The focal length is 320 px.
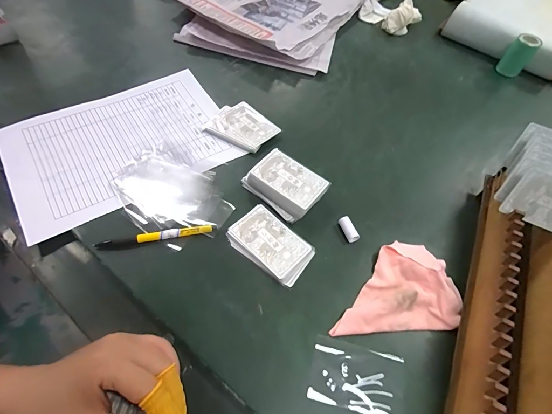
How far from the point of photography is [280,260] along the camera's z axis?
360 millimetres

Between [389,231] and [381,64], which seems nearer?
[389,231]

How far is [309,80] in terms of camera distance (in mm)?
564

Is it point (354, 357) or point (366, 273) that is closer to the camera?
point (354, 357)

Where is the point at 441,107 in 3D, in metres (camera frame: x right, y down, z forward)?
(0.280, -0.169, 0.551)

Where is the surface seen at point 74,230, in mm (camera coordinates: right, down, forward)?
(-234, 28, 363)

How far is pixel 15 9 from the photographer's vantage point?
601 mm

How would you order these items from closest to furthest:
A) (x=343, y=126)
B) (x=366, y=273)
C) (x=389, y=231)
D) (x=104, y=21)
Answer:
(x=366, y=273)
(x=389, y=231)
(x=343, y=126)
(x=104, y=21)

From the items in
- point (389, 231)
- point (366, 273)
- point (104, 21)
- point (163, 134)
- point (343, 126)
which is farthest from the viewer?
point (104, 21)

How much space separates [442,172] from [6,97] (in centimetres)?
66.0

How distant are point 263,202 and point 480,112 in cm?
42.1

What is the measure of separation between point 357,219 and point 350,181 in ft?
0.189

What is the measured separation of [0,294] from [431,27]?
1.485m

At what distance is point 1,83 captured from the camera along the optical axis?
0.495 meters

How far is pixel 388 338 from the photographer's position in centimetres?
33.1

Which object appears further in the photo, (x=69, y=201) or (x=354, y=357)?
(x=69, y=201)

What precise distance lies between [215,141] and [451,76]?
18.10 inches

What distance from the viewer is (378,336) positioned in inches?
12.99

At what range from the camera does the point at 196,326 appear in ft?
1.071

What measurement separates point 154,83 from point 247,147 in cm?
20.4

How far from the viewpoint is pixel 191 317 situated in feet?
1.083

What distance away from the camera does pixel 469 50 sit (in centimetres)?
66.4

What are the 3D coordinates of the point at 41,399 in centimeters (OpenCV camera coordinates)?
(-16.7, 13.7, 22.1)
